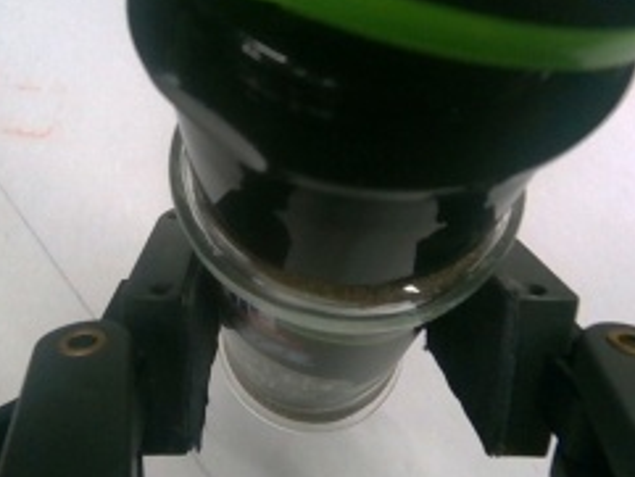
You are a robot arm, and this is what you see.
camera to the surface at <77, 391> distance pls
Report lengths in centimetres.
Approximately 5.7 centimetres.

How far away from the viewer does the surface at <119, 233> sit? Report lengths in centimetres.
Approximately 19.0 centimetres.

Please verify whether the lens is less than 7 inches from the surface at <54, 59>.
Nope.

